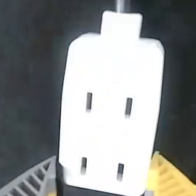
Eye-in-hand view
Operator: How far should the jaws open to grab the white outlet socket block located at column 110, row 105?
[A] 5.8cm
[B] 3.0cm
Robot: B
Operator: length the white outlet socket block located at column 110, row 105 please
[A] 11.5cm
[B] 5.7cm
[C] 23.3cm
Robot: B
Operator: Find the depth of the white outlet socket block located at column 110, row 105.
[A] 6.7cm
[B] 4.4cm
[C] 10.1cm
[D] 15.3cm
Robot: C
